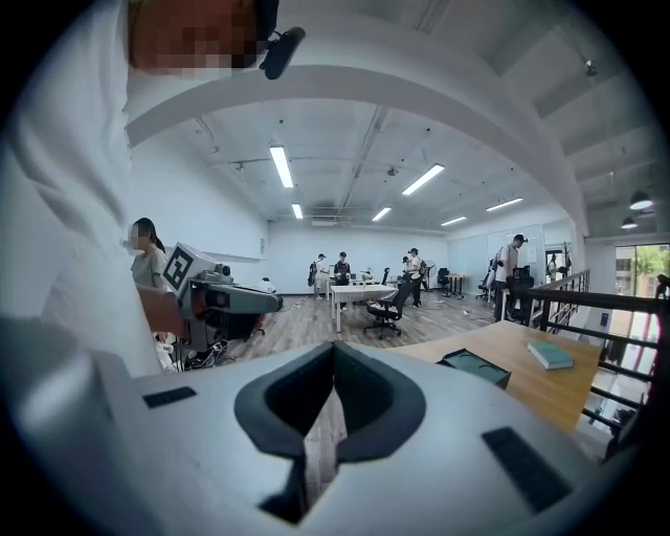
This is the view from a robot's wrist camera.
The range from the camera to pixel column 468, row 205 is 4.77 meters.
The range from the camera to pixel column 348, row 249 is 5.88 meters.
The range from the camera to pixel column 312, row 260 is 5.82 meters.
The range from the camera to pixel column 379, row 235 is 5.96 meters.
